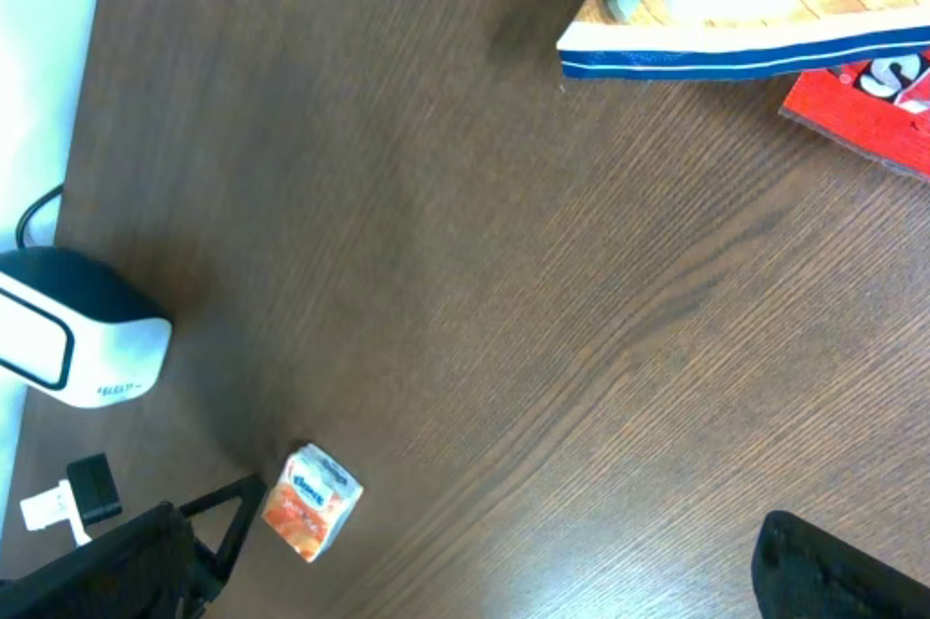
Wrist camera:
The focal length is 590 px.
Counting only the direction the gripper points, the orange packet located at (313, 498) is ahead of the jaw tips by 261 millimeters.
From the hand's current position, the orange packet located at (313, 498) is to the left.
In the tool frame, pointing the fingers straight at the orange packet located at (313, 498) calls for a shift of 115 millimeters left and 220 millimeters down.
